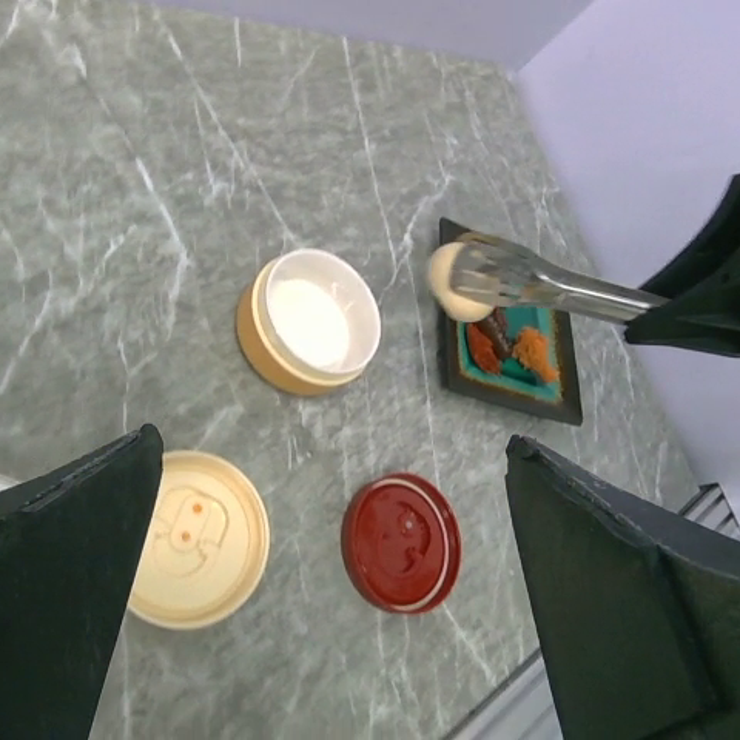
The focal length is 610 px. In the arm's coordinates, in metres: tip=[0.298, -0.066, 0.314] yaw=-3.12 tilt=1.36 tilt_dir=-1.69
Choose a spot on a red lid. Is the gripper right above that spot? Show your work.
Red lid: at (400, 535)
Spot straight below the gripper: (83, 570)
Offset right in the image ≈ 0.250 m
Offset up in the image ≈ 0.049 m
Image right, in the arm's axes = (cos(yaw), sin(yaw)) = (cos(-3.12), sin(-3.12)) = (-1.000, -0.022)
Image up, in the arm's axes = (-sin(yaw), cos(yaw)) = (0.022, -1.000)
Move = offset right × image right + offset up × image up = 0.250 × (-1.000, -0.022) + 0.049 × (0.022, -1.000) = (-0.249, -0.054) m
Goal = tip + move = (0.298, -0.066) + (-0.249, -0.054) = (0.049, -0.120) m
Distance to move = √((-0.249)² + (-0.054)²) = 0.255 m
Lined up (within 0.02 m)? 0.255 ≥ 0.02, so no
